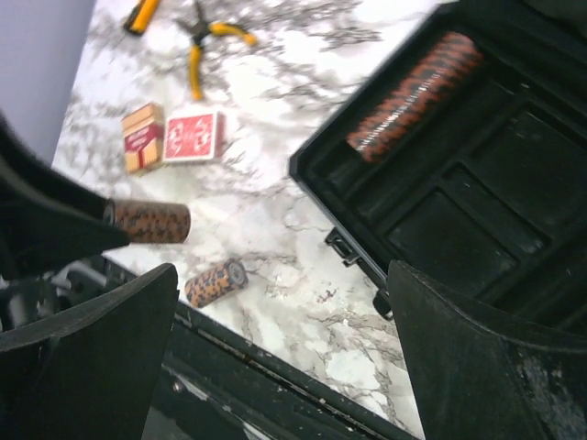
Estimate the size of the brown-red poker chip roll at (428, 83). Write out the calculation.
Physical size ≈ 13.3 cm
Edge pixels: (359, 152), (472, 40)
Size in the image = sqrt((472 - 359)^2 + (152 - 40)^2) = 159 px
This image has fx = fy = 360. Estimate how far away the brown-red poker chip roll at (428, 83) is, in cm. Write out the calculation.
Depth = focal length * physical size / size in the image = 360 * 13.3 / 159 = 30.1 cm
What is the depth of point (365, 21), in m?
0.401
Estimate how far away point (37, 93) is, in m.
0.638
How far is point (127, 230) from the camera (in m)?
0.299
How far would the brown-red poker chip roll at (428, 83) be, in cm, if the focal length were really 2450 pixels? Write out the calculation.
Depth = focal length * physical size / size in the image = 2450 * 13.3 / 159 = 204.9 cm
